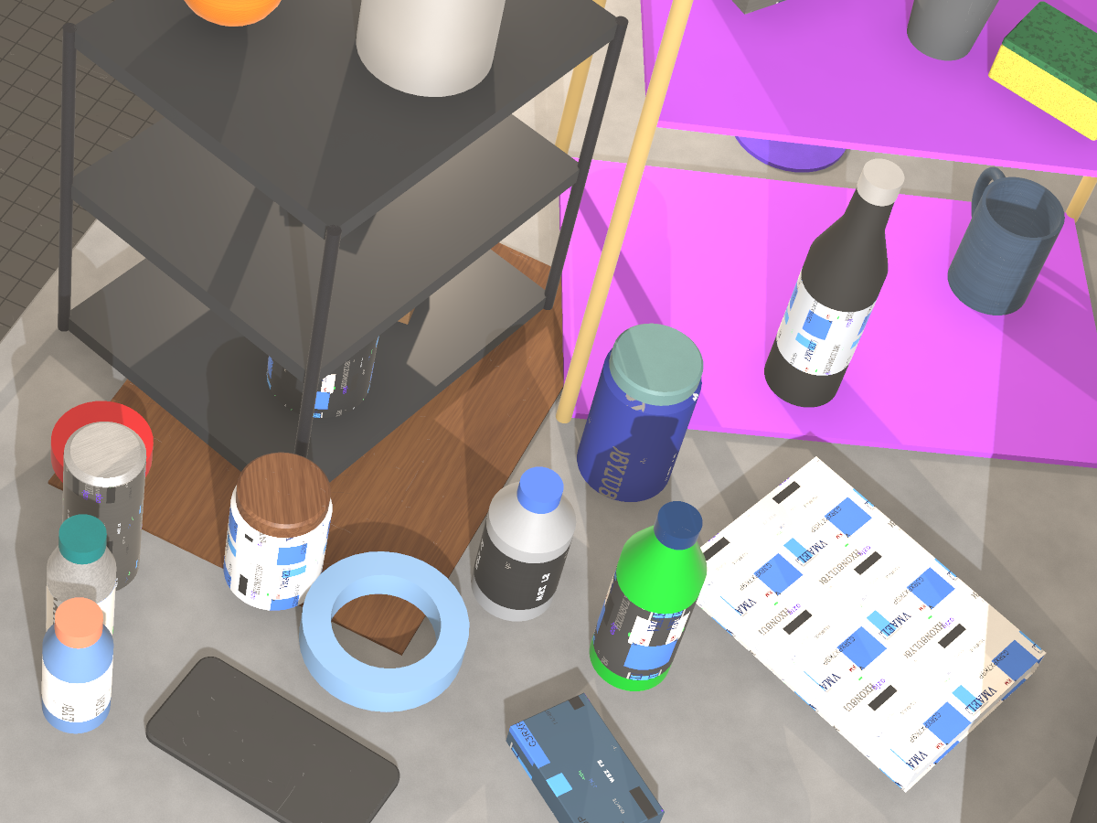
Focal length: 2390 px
The jar seen at (640, 412) appears at a camera distance of 168 cm.
The mug seen at (1005, 242) appears at a camera distance of 188 cm.
The bottle seen at (650, 600) lies at roughly 158 cm from the camera.
Measured from the camera, pixel (1027, 285) is 192 cm away.
The jar seen at (640, 412) and the bottle seen at (650, 600) are 16 cm apart.
